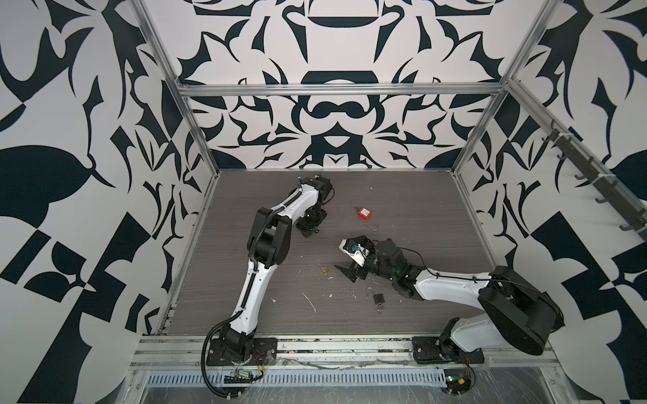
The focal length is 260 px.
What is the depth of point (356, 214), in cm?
107.9
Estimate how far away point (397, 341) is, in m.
0.778
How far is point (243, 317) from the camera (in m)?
0.646
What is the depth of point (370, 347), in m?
0.765
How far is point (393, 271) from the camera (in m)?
0.668
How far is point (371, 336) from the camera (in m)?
0.790
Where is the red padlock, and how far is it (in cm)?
(364, 212), 106.4 cm
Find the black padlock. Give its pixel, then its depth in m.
(379, 299), 0.851 m
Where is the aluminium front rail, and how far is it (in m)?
(292, 350), 0.762 m
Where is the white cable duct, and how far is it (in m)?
(431, 377), 0.721 m
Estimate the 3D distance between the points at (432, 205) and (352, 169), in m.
0.413
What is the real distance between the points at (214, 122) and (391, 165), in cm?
84.3
